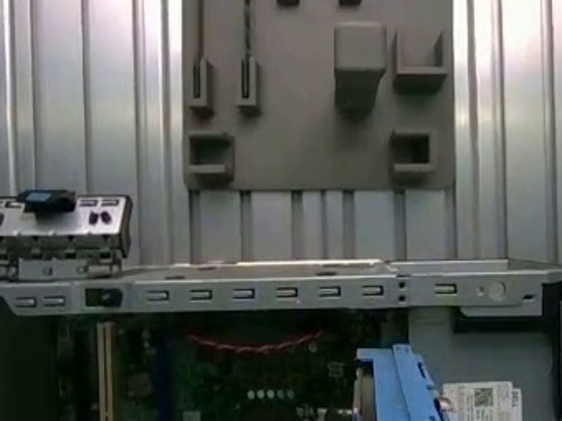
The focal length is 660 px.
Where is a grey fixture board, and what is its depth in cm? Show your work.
Position in the image: (318, 5)
Endpoints: (186, 47), (452, 43)
Size in the image = √((452 − 186)² + (47 − 43)²) = 266 px
Real size ≈ 19.7 cm
Distance = focal length × real size ÷ size in the image = 660 × 19.7 ÷ 266 = 48.9 cm
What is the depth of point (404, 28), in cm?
50.0
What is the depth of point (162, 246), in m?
0.505
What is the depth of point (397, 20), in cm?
50.0
